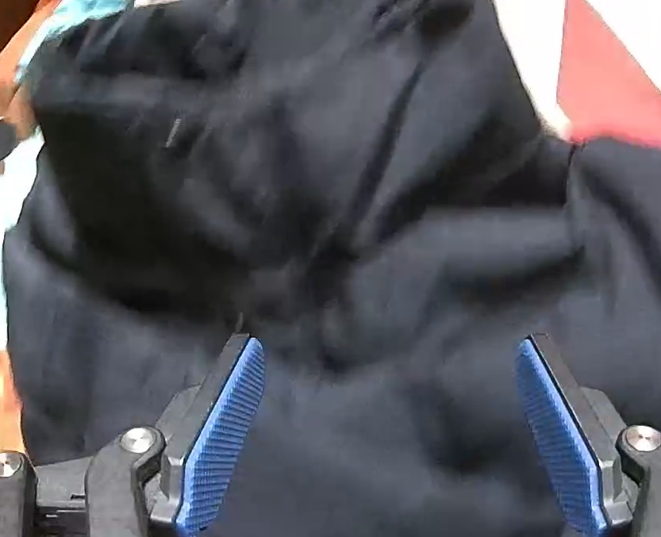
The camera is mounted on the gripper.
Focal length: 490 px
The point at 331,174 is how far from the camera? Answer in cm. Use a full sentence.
In camera coordinates, the point at 331,174 has a depth of 23.3cm.
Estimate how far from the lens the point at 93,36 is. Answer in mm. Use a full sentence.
In camera coordinates, the point at 93,36 has a depth of 241mm.
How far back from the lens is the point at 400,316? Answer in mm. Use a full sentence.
The point at 400,316 appears at a camera distance of 225mm.
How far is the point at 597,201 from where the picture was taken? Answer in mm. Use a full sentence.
Along the camera's viewing axis, the point at 597,201 is 201mm out.
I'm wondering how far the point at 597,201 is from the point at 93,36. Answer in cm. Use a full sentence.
The actual distance between the point at 93,36 and the point at 597,201 is close to 28.9cm.
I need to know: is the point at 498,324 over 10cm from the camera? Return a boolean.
True
